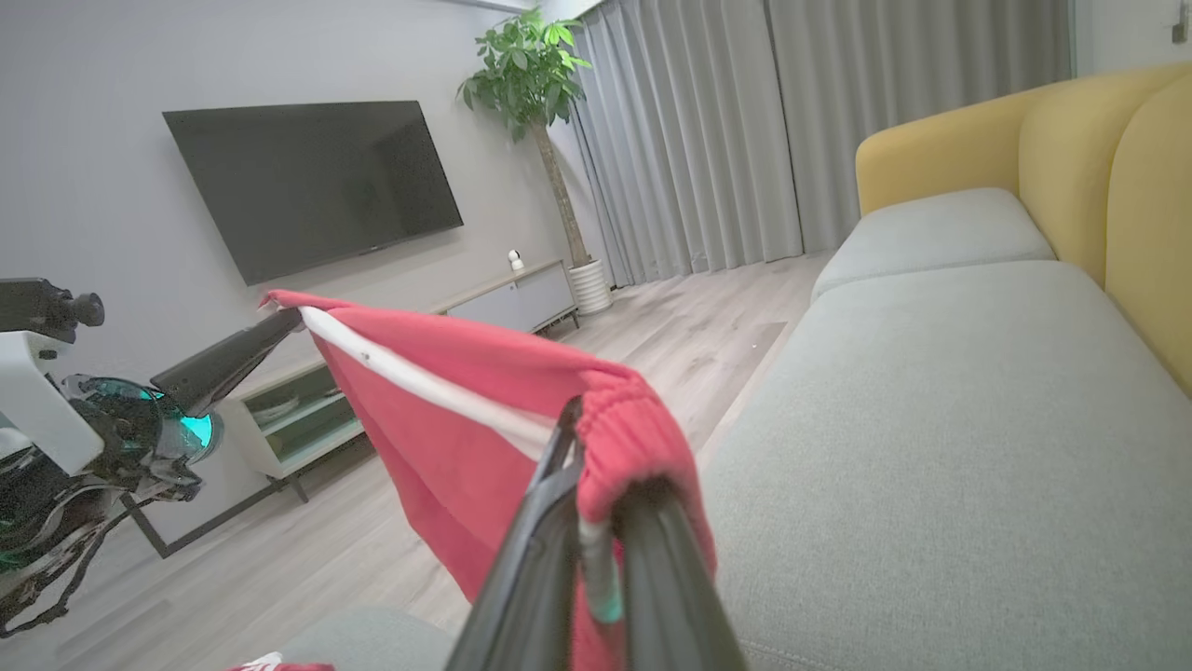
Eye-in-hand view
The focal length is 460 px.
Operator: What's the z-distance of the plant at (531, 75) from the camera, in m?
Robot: Looks like 2.953 meters.
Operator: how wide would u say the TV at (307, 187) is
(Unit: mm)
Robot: The TV at (307, 187): about 734 millimeters.
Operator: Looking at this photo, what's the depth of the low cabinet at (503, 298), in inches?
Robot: 105.9 inches from the camera.
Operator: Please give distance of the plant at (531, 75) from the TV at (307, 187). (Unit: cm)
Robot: Best guess: 163.5 centimeters.
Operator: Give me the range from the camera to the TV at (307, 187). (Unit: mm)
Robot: Close to 2135 millimeters.
